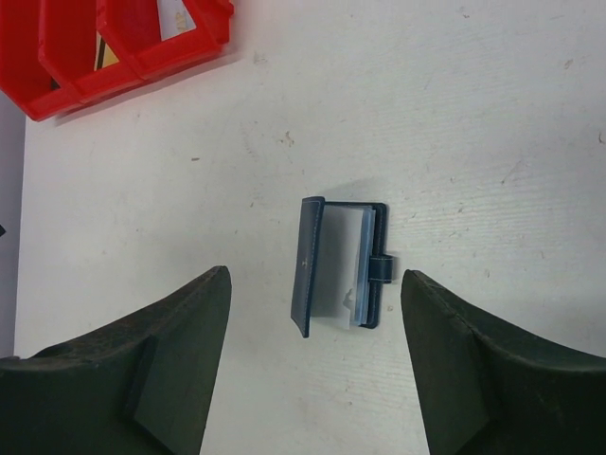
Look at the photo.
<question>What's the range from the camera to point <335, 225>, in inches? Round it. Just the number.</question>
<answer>14</answer>
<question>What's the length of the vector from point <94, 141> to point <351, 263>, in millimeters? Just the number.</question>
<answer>432</answer>
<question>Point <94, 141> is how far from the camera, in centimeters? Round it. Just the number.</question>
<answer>58</answer>
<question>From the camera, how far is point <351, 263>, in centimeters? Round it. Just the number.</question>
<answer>34</answer>
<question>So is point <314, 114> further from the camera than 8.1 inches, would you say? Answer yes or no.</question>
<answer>Yes</answer>
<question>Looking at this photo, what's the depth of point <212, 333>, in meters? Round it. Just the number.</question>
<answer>0.13</answer>
